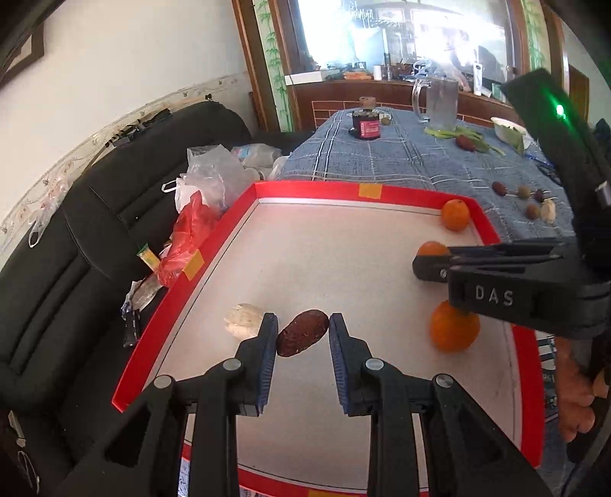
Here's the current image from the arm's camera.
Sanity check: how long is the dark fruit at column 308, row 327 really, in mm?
Maybe 31 millimetres.
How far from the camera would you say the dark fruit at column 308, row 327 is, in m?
Its depth is about 0.114 metres.
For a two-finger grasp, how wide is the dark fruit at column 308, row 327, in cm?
It's about 1.6 centimetres across.
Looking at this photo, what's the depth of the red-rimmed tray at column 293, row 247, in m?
0.213 metres, roughly.
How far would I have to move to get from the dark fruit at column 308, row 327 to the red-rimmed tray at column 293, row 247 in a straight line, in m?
Just about 0.109 metres.
